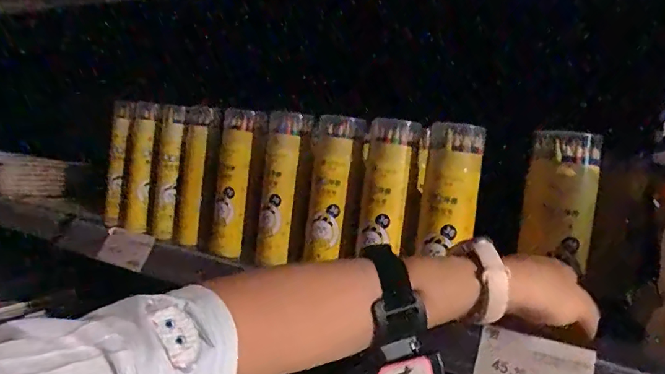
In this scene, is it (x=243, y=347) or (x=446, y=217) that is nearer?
(x=243, y=347)

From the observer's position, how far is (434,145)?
0.49m

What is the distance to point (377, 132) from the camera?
0.51 meters

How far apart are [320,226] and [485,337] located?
202 millimetres

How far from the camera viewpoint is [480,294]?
0.33 meters

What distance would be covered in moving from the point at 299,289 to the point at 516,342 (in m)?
0.22

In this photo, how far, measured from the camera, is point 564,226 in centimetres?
44.6

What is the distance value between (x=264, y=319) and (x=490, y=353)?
8.71 inches

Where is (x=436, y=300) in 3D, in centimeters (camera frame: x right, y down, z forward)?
(7.1, 7.8, 33.0)

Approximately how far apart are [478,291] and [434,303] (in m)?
0.03

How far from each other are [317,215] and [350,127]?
0.340 feet

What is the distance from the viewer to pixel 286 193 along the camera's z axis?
22.20 inches

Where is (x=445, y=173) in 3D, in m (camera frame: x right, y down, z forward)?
(0.108, -0.013, 0.461)

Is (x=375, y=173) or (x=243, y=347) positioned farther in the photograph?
(x=375, y=173)

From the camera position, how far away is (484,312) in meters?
0.33

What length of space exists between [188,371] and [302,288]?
0.09m

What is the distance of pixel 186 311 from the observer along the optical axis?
0.906 ft

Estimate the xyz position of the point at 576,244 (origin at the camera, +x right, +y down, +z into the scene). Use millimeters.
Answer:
(226, 54, 444)

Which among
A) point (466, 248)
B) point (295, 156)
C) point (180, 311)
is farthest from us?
point (295, 156)

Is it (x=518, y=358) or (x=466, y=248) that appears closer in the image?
(x=466, y=248)

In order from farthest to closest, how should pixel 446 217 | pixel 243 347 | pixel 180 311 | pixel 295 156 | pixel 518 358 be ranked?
pixel 295 156 > pixel 446 217 > pixel 518 358 > pixel 243 347 > pixel 180 311

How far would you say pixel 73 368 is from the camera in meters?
0.21

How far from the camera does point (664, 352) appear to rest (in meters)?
0.37
